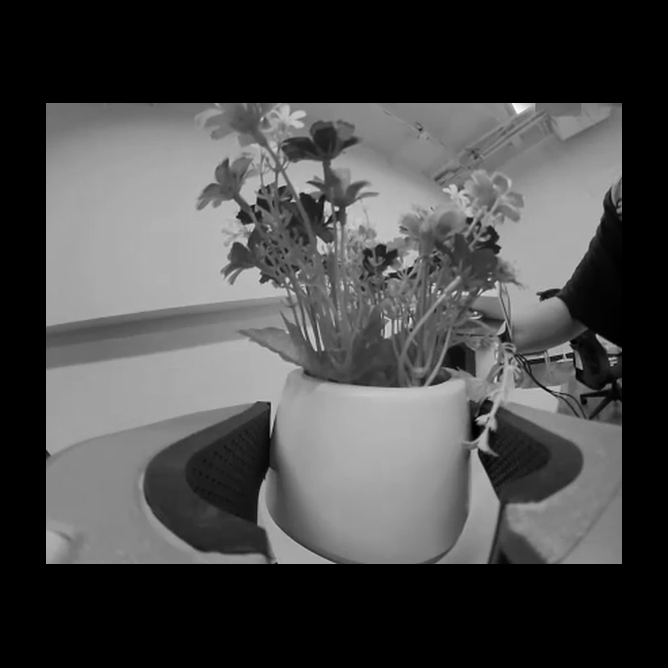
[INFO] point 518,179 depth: 5 ft.
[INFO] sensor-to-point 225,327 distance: 3 ft.
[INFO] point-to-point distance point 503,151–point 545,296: 9 ft.
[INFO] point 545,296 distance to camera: 3 ft.
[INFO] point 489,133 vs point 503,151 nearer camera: Point 489,133.
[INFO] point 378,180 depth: 5 ft.
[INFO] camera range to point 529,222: 6 ft.
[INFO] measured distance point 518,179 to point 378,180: 8 ft.
